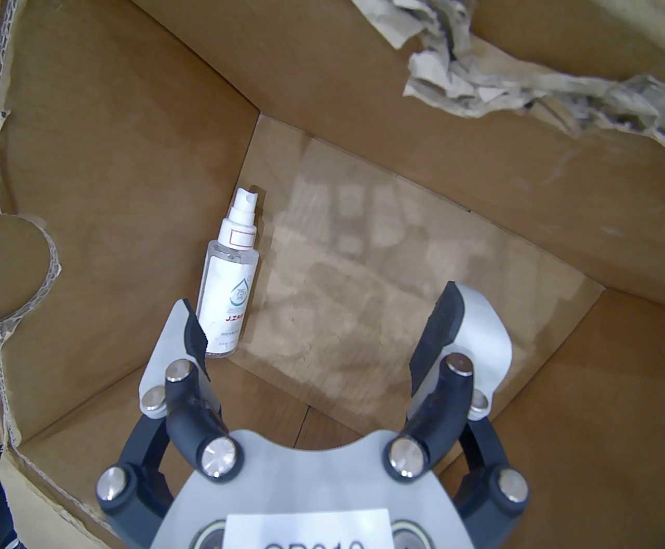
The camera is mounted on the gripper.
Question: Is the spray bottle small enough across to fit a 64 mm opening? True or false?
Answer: true

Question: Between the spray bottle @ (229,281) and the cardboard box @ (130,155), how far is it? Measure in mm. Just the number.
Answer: 103

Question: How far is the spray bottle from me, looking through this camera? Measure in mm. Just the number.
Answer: 193

